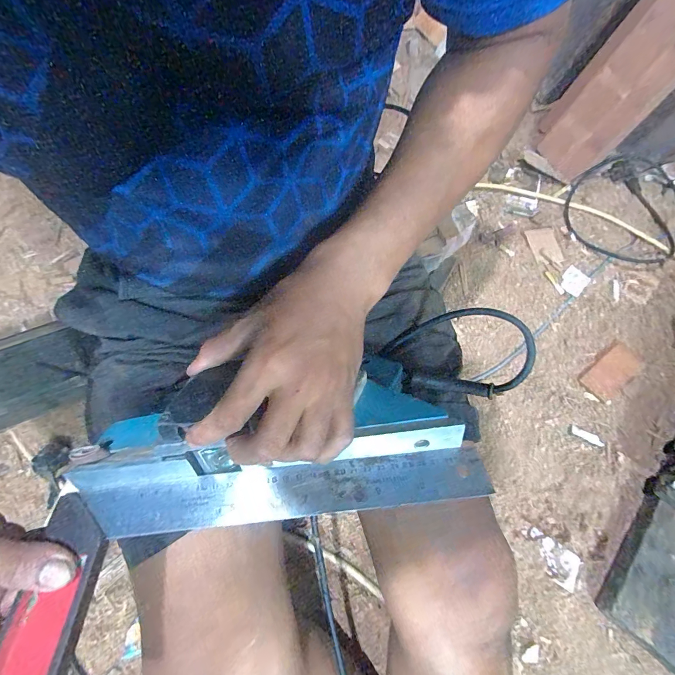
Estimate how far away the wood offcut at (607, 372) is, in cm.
56.2
